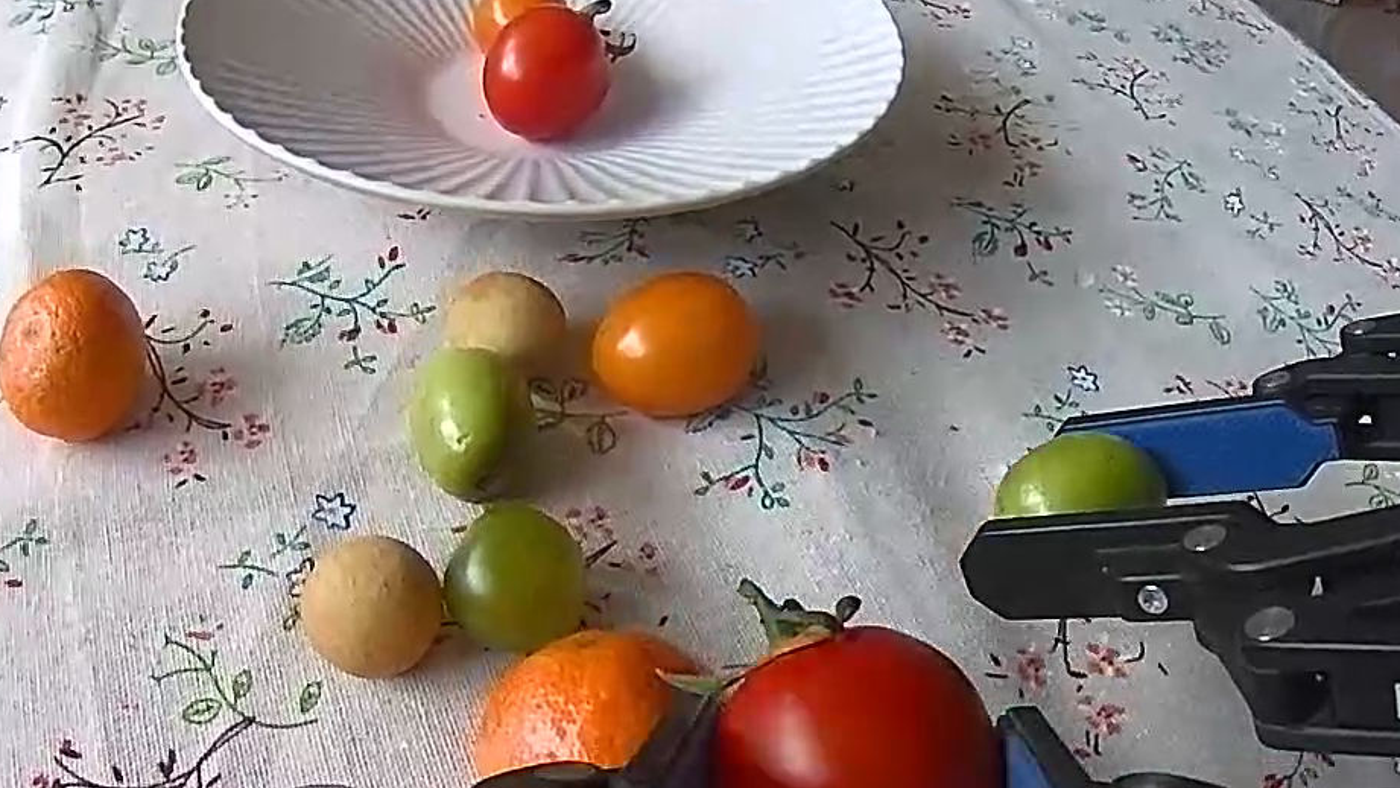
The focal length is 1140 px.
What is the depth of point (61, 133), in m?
0.264
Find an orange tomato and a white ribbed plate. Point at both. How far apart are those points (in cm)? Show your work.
Orange tomato: at (675, 341), depth ≈ 24.3 cm
White ribbed plate: at (329, 46), depth ≈ 28.9 cm
Gap in the image plane ≈ 14.9 cm
Depth gap = 28.9 - 24.3 = 4.6 cm
Total distance = √(gap in the image plane² + depth gap²) = √(14.9² + 4.6²) = 15.6 cm
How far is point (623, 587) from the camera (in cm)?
22.5
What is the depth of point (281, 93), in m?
0.257
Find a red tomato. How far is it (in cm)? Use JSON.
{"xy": [549, 67], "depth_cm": 28.5}
